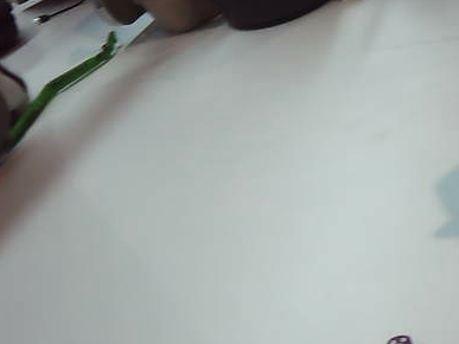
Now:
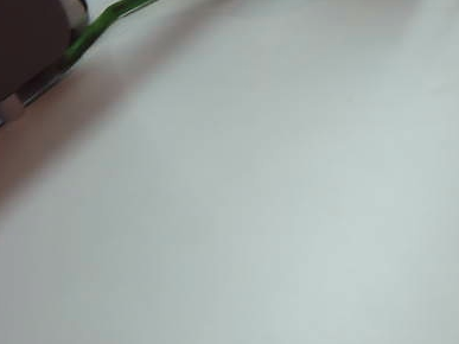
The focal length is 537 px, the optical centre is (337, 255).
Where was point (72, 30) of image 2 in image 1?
[13, 110]
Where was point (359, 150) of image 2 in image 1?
[280, 189]
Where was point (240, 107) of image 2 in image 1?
[173, 163]
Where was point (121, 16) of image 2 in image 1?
[59, 91]
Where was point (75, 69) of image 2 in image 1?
[19, 146]
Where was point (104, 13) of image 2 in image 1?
[44, 90]
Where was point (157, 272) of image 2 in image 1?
[102, 326]
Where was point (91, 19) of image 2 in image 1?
[32, 98]
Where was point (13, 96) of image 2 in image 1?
out of view
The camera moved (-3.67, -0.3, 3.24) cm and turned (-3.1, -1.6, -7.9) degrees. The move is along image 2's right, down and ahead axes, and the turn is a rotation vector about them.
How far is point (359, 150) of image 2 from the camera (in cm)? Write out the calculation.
Same point in image 1: (280, 189)
Lens distortion: small
With the camera's turn undone = (280, 189) rotated by (3.1, 1.6, 7.9) degrees = (306, 153)
Parallax in x = 306 - 359 = -53 px
Pixels from centre = 306 - 337 = -31 px
Depth = (focal length * move right - pixels from centre * move ahead) / parallax = (537 * (-3.67) - (-31) * 3.24) / (-53) = (-1970.79 - (-100.44)) / (-53) = -1870.35 / (-53) = 35.3 cm
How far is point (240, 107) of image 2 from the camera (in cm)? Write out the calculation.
Same point in image 1: (173, 163)
Lens distortion: small
With the camera's turn undone = (173, 163) rotated by (3.1, 1.6, 7.9) degrees = (204, 113)
Parallax in x = 204 - 240 = -36 px
Pixels from centre = 204 - 337 = -133 px
Depth = (focal length * move right - pixels from centre * move ahead) / parallax = (537 * (-3.67) - (-133) * 3.24) / (-36) = (-1970.79 - (-430.92)) / (-36) = -1539.87 / (-36) = 42.8 cm
